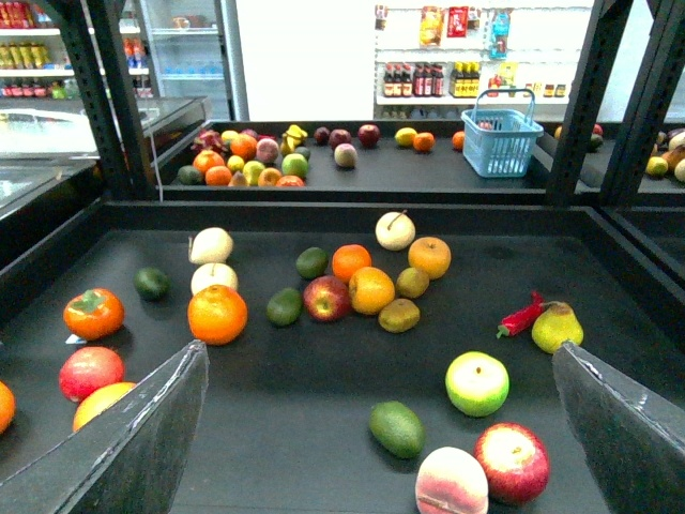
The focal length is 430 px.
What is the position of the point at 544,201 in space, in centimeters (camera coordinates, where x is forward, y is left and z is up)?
(107.2, -51.0, 15.3)

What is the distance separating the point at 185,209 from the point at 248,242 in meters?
0.18

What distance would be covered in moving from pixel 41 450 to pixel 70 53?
2.504 feet

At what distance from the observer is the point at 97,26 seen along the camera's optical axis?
0.87 m

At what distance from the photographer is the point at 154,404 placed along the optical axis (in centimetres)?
7.6

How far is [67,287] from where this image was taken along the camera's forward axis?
0.85 meters

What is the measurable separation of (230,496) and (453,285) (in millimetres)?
548

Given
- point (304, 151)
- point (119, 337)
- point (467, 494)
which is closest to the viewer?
point (467, 494)

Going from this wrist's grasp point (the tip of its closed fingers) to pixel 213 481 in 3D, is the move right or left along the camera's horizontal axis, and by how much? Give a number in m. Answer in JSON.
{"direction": "left", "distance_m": 0.161}

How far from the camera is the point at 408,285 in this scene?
2.616ft

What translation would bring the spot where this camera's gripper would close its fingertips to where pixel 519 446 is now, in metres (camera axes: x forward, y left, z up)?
(0.364, -0.186, -0.179)

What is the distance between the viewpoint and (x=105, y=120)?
947 millimetres

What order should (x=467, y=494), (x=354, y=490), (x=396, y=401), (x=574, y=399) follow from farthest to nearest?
1. (x=396, y=401)
2. (x=354, y=490)
3. (x=467, y=494)
4. (x=574, y=399)

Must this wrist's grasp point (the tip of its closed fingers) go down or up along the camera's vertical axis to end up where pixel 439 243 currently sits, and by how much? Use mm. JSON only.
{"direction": "up", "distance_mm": 60}

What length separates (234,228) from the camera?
3.420 feet

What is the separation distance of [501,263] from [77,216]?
3.101 ft

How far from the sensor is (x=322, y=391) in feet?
2.02

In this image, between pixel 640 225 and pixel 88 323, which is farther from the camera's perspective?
pixel 640 225

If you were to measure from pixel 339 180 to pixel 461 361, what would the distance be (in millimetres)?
882

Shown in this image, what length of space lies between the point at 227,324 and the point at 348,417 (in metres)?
0.24

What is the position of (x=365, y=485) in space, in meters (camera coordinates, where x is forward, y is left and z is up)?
(0.498, -0.027, -0.262)

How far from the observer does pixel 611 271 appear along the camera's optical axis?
877 millimetres

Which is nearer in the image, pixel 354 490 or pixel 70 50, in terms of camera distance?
pixel 354 490

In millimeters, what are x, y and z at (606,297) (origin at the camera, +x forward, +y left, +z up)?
(810, -505, -67)

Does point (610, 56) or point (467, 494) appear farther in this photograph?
point (610, 56)

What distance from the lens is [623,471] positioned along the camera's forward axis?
0.08 metres

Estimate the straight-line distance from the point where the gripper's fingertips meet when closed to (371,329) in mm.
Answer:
640
